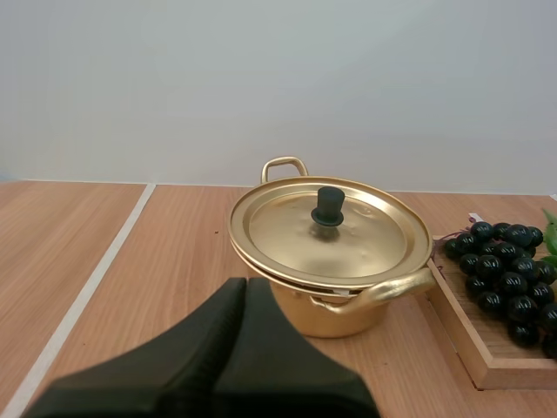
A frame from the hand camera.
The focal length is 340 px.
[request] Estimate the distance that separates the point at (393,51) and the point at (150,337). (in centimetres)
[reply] 40.6 cm
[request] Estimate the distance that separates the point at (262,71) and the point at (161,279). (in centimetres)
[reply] 27.2 cm
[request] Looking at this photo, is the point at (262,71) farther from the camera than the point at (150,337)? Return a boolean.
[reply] True
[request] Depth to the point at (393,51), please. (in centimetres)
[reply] 41.1 cm
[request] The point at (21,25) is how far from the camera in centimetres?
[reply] 38.2 cm
